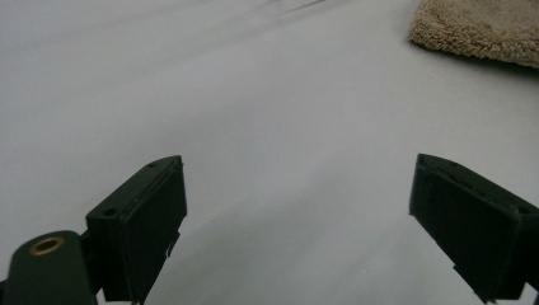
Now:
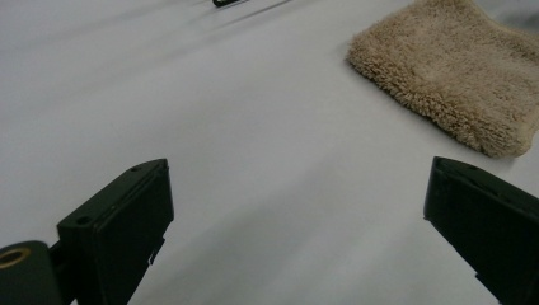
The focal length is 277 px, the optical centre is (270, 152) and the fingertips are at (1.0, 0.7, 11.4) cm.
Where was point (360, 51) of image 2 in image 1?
[427, 29]
